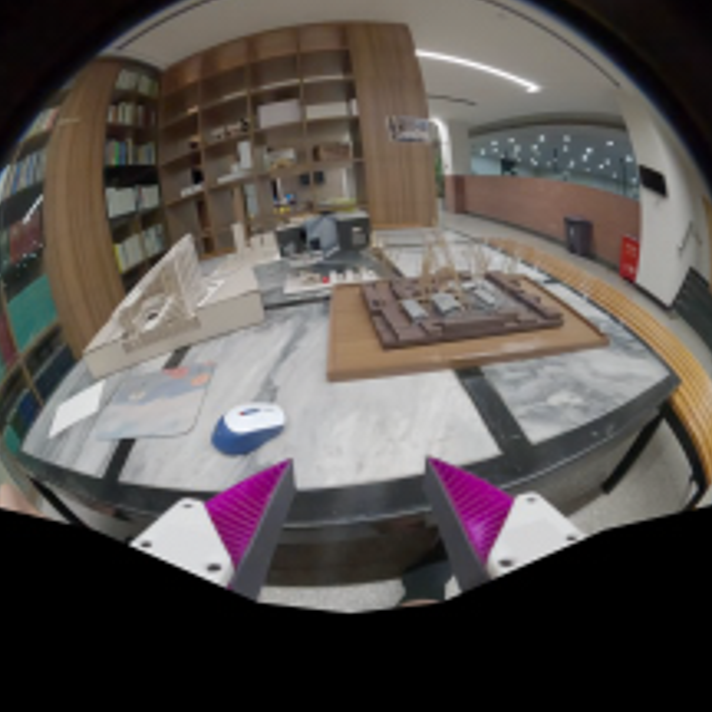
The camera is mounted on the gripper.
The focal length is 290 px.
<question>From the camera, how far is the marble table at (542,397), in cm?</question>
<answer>It's 37.3cm away.</answer>
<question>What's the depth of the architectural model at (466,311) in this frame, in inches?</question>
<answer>Around 21.3in.</answer>
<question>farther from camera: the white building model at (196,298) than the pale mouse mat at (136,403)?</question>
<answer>yes</answer>
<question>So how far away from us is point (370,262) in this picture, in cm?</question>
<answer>About 87.7cm from the camera.</answer>
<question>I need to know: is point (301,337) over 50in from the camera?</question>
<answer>no</answer>
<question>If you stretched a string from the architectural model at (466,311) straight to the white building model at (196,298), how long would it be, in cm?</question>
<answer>About 62.5cm, straight-line.</answer>
